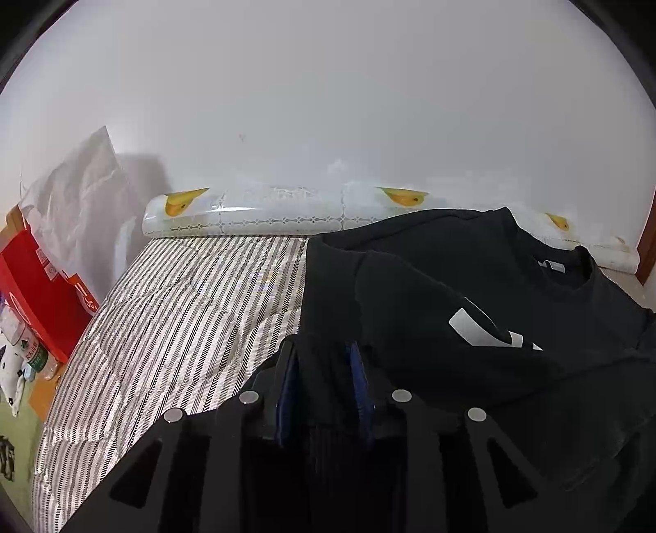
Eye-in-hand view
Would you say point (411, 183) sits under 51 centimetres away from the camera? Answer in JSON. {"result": true}
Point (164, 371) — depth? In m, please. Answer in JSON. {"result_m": 0.142}
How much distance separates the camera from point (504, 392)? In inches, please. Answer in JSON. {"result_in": 4.2}
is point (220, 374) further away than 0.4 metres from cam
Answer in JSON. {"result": false}
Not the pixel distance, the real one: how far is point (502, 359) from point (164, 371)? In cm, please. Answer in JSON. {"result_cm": 21.7}
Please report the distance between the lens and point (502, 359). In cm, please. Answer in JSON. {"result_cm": 11.6}
